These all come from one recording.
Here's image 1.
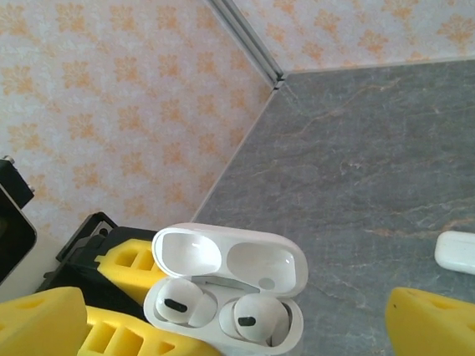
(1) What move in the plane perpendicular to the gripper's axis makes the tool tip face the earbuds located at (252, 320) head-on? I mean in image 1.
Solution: right 0.2 inches; down 0.6 inches
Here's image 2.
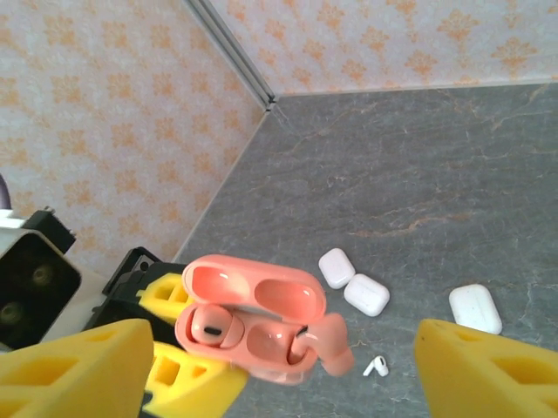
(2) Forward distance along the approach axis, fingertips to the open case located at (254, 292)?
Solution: around 1.5 inches
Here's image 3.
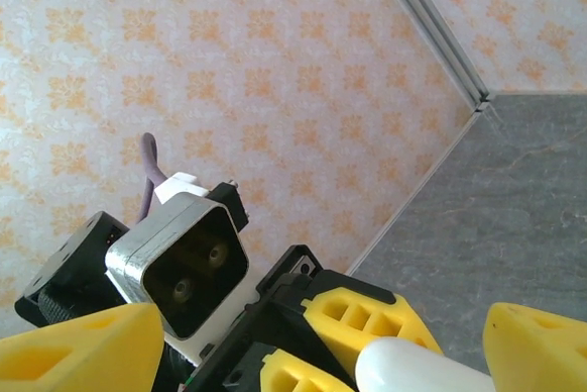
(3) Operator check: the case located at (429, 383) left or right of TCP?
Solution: right
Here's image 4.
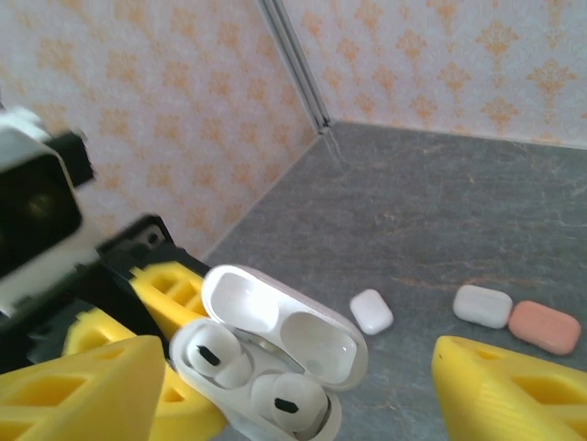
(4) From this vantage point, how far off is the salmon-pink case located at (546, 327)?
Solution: around 14.6 inches
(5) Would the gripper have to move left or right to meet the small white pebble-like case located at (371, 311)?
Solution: right
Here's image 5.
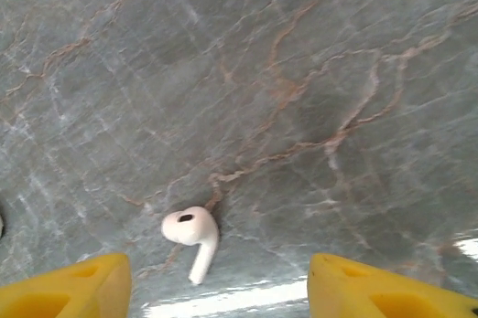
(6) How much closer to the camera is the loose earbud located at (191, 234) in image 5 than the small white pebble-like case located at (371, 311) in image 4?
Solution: 12.9 inches
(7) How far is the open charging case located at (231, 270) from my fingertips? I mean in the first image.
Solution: around 1.0 inches
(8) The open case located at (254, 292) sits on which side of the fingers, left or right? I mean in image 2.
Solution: left
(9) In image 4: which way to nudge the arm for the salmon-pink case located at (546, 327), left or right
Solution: right
